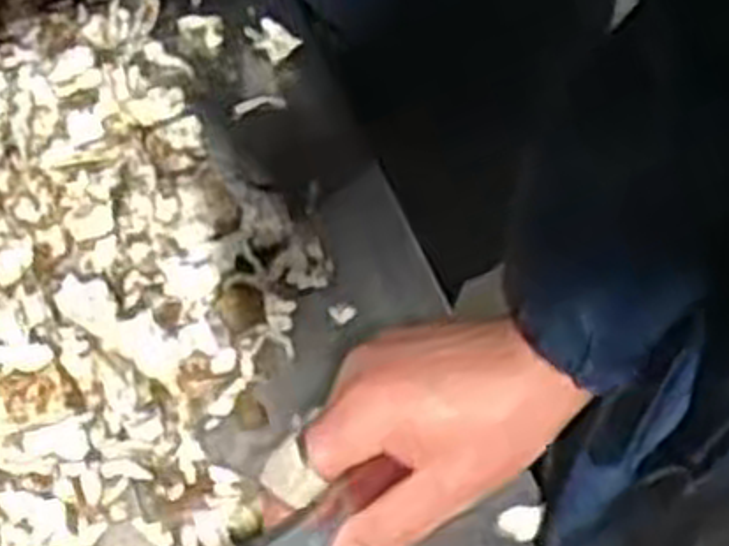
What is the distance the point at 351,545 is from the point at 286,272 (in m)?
0.219

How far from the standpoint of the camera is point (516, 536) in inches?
25.55

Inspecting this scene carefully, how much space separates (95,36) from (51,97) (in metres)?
0.073

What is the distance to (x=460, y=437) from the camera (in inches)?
20.10

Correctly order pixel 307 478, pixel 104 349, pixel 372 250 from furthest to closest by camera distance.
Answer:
pixel 372 250 → pixel 104 349 → pixel 307 478

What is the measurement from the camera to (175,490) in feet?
2.113

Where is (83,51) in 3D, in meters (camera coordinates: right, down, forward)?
(-0.165, -0.131, 0.774)

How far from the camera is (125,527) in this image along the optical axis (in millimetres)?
628

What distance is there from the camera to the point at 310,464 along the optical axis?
51.4 cm

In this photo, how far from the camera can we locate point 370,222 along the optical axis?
73.4 cm

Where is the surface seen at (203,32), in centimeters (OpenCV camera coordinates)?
(-9.8, -14.5, 80.6)

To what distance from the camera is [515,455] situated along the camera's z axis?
0.514 metres

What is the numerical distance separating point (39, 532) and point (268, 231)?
0.690 ft

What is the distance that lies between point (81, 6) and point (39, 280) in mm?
219

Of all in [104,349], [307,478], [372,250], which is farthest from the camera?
[372,250]

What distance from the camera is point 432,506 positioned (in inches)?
20.27

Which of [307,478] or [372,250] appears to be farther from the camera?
[372,250]

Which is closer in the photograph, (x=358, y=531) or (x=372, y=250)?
(x=358, y=531)

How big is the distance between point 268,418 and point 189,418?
4.2 centimetres

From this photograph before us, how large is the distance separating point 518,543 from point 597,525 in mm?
94

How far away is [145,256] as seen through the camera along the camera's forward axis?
70.2 cm

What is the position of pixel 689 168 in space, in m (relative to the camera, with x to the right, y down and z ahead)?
(0.113, -0.036, 0.491)

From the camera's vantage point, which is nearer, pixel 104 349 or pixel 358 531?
pixel 358 531
